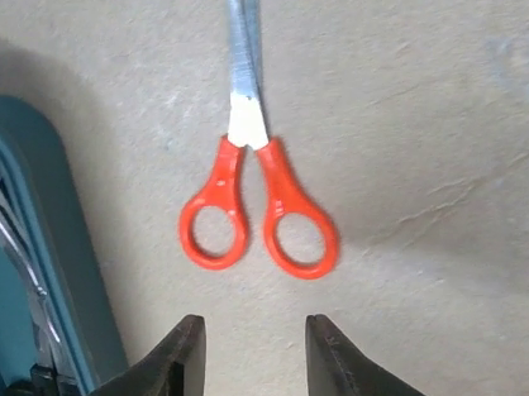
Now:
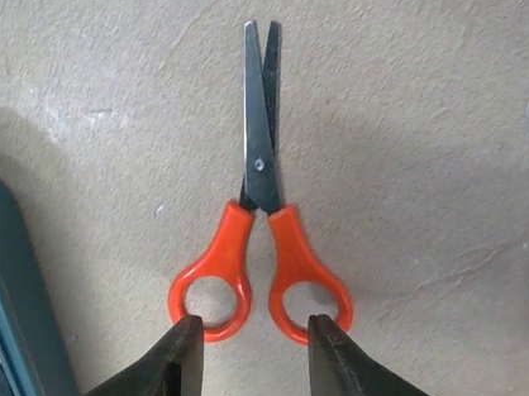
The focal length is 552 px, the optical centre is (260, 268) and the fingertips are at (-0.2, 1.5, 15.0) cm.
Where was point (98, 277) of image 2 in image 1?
[123, 207]
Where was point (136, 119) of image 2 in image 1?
[147, 63]
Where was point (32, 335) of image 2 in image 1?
[70, 263]
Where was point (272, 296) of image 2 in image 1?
[266, 229]
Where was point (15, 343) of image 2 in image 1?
[54, 272]
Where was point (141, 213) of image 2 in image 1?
[155, 147]
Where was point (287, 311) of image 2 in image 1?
[281, 244]
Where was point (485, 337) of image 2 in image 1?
[469, 278]
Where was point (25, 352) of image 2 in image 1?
[63, 280]
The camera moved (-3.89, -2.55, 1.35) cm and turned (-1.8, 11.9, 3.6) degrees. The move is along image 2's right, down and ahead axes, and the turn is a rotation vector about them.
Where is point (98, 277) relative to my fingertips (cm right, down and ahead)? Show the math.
In image 1: (123, 207)
Lens distortion: small
Corrected for the turn = (123, 207) rotated by (1.8, -11.9, -3.6) degrees = (-13, 197)
Parallax in x = -13 - 98 = -111 px
Pixels from centre = -13 - 260 = -273 px
Depth = (focal length * move right - pixels from centre * move ahead) / parallax = (552 * (-3.89) - (-273) * 1.35) / (-111) = (-2147.28 - (-368.55)) / (-111) = -1778.73 / (-111) = 16.0 cm
Right of the camera = (x - centre x) * depth / focal length = (98 - 260) * 16.0 / 552 = -4.7 cm
Down from the camera = (y - centre y) * depth / focal length = (277 - 268) * 16.0 / 552 = 0.3 cm
From the fingertips = (right, down, depth) - fingertips = (-4.7, 0.3, 16.0) - (-0.2, 1.5, 15.0) = (-4.5, -1.2, 1.0) cm
Between the fingers? no
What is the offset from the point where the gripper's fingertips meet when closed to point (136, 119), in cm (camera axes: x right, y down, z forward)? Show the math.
In image 1: (147, 63)
Lens distortion: small
Corrected for the turn = (147, 63) rotated by (1.8, -11.9, -3.6) degrees = (3, 39)
Parallax in x = 3 - 136 = -133 px
Pixels from centre = 3 - 260 = -257 px
Depth = (focal length * move right - pixels from centre * move ahead) / parallax = (552 * (-3.89) - (-257) * 1.35) / (-133) = (-2147.28 - (-346.95)) / (-133) = -1800.33 / (-133) = 13.5 cm
Right of the camera = (x - centre x) * depth / focal length = (136 - 260) * 13.5 / 552 = -3.0 cm
Down from the camera = (y - centre y) * depth / focal length = (119 - 268) * 13.5 / 552 = -3.6 cm
From the fingertips = (right, down, depth) - fingertips = (-3.0, -3.6, 13.5) - (-0.2, 1.5, 15.0) = (-2.8, -5.1, -1.5) cm
Between the fingers? no
